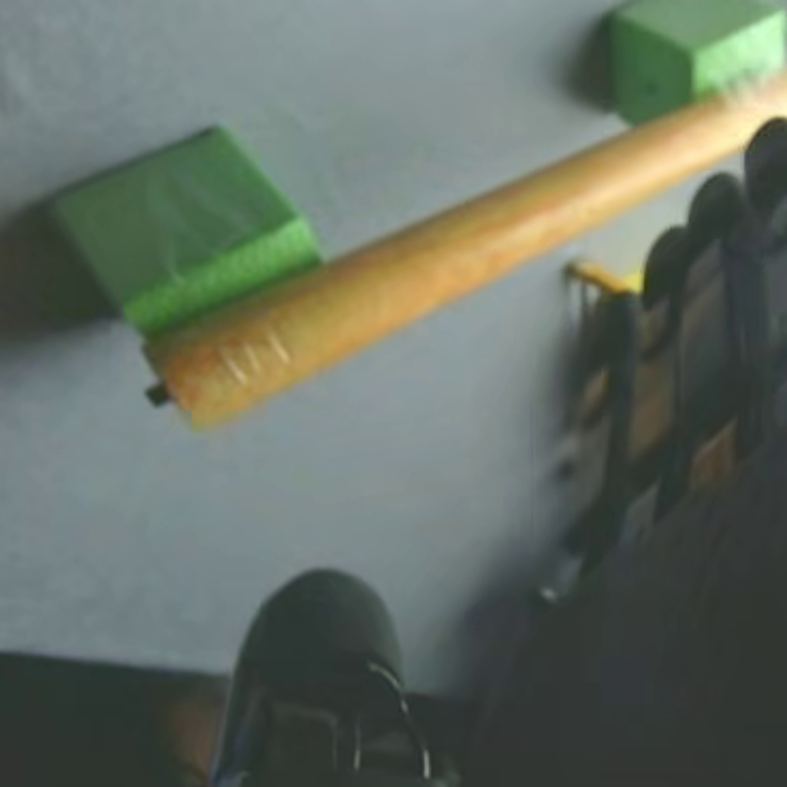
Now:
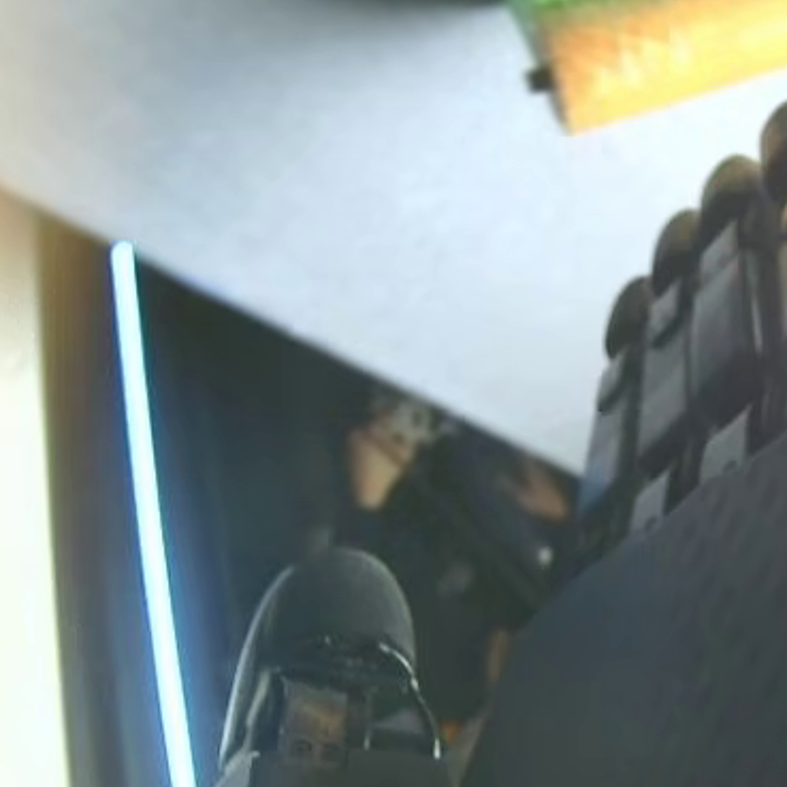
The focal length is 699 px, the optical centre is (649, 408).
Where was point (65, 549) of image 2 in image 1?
out of view
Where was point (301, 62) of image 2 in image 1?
out of view
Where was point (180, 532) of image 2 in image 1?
out of view
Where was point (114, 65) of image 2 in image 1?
out of view
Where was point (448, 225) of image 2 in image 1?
[141, 500]
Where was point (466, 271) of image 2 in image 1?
[174, 536]
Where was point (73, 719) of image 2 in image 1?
out of view
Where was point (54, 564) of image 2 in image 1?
out of view
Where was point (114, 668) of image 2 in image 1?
out of view
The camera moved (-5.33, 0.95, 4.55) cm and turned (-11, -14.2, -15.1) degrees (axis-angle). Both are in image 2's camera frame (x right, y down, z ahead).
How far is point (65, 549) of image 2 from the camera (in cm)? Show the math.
Match in image 1: out of view, so can't triangulate
Estimated depth: about 41.2 cm
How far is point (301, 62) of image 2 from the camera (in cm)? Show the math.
Match in image 1: out of view, so can't triangulate
Estimated depth: about 23.8 cm
